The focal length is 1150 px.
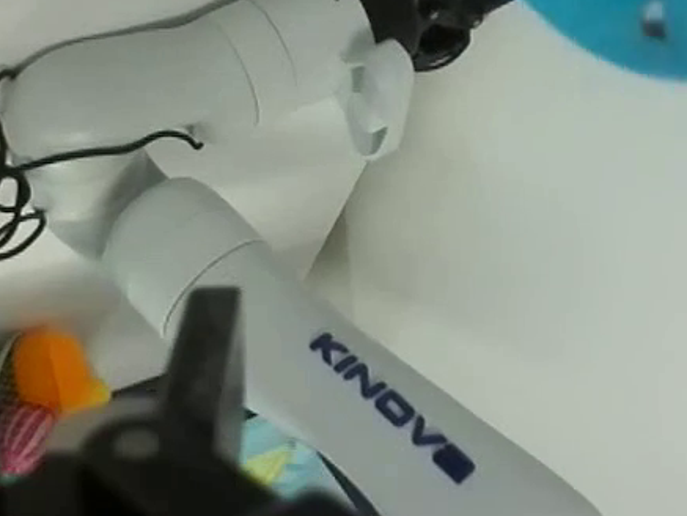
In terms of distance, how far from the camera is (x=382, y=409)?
0.536 m

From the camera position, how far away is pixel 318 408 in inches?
21.48

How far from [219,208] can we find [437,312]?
0.431 meters

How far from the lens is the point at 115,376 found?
3.318 feet

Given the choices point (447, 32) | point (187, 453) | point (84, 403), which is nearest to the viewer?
point (187, 453)

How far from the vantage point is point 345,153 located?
0.940 metres

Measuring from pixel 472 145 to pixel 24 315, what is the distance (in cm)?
36.3

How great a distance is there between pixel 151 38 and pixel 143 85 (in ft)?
0.129

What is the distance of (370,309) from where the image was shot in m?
1.073

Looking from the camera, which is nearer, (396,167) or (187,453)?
(187,453)

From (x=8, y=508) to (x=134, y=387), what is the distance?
952 mm

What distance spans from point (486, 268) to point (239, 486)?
838 mm

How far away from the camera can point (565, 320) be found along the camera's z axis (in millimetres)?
887

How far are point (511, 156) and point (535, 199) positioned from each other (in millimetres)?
37

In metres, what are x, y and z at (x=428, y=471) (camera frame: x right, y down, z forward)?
(0.037, 0.094, 0.518)

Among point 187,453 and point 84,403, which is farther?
point 84,403

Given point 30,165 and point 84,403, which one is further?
point 84,403

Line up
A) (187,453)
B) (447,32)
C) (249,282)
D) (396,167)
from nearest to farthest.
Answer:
(187,453), (249,282), (447,32), (396,167)

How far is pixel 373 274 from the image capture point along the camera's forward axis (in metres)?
1.057

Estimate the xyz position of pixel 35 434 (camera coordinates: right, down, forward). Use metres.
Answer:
(-0.220, 0.125, 0.829)

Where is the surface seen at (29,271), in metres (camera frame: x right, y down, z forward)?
(-0.216, 0.009, 0.789)

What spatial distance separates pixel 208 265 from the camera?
575 mm

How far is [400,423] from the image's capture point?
0.531 meters
